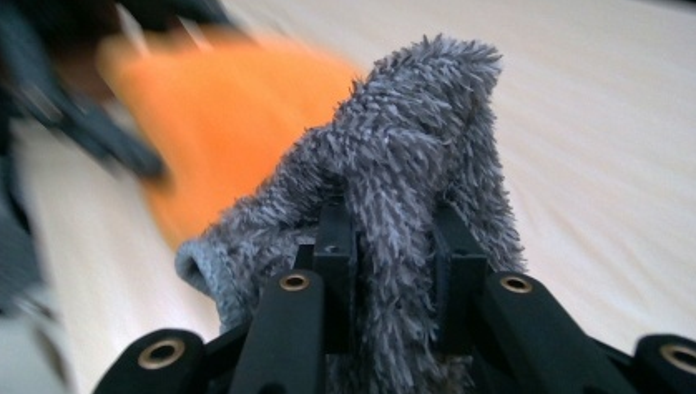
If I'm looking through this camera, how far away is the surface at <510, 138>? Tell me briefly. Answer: Estimated at 25.8 centimeters.
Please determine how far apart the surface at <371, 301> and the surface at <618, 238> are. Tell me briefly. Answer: Around 19.0 centimeters.
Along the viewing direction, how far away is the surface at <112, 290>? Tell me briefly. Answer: Roughly 19.7 centimeters.
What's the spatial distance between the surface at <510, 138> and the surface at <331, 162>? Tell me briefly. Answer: Roughly 21.1 centimeters in a straight line.
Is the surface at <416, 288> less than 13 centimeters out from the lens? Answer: yep
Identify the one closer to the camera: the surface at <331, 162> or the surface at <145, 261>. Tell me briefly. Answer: The surface at <331, 162> is closest.
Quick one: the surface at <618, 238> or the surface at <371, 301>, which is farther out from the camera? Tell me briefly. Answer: I'd go with the surface at <618, 238>.
